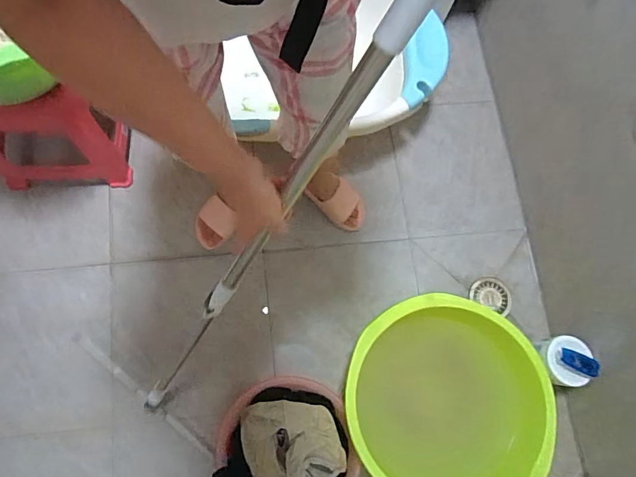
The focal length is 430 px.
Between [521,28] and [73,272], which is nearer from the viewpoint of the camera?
[73,272]

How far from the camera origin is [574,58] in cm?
103.8

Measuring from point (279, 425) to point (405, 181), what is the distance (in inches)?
28.50

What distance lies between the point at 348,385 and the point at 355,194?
0.51 m

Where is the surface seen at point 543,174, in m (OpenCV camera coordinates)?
(0.595, -0.168, 1.222)

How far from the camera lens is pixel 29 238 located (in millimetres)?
1030

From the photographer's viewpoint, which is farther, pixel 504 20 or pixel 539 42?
pixel 504 20

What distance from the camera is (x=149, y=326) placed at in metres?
1.01

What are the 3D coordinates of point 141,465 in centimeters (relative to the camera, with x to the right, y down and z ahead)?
(-41.5, 53.3, 93.2)

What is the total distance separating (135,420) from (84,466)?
0.499ft

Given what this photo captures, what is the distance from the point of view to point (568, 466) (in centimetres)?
108.4

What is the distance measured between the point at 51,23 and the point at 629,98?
1.03m

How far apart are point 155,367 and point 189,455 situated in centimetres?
21.6

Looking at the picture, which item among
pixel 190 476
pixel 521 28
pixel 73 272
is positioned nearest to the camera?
pixel 190 476

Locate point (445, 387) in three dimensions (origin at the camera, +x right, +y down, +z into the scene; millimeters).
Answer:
(299, 360, 1037)

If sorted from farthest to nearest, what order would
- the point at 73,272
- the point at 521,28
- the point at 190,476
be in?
the point at 521,28
the point at 73,272
the point at 190,476

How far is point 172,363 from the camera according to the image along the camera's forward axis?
3.188ft

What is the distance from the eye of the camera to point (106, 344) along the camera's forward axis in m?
0.97

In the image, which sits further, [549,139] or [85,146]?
[549,139]

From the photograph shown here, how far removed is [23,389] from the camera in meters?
0.96

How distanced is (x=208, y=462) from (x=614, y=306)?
960mm

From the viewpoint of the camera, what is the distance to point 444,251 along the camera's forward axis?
117.4 cm

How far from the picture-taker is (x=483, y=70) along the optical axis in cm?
132.9
